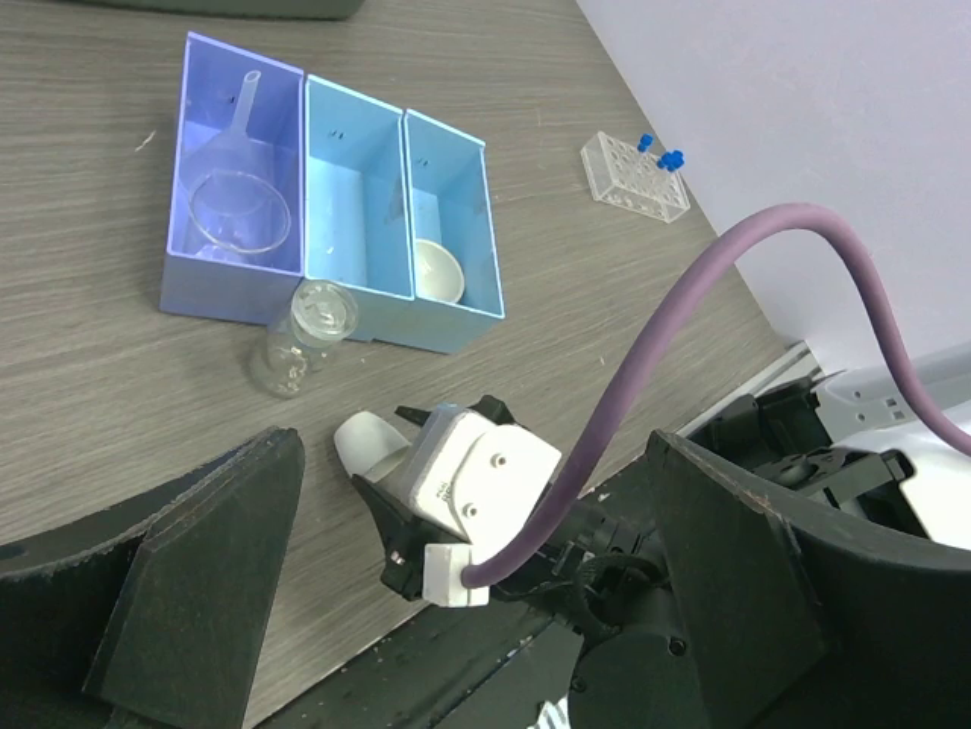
Between the small white dish at (x=440, y=280) and the blue box at (x=251, y=289), the one closer to the gripper's fingertips is the blue box.
The sideways direction that takes the gripper away from the small bottle is right.
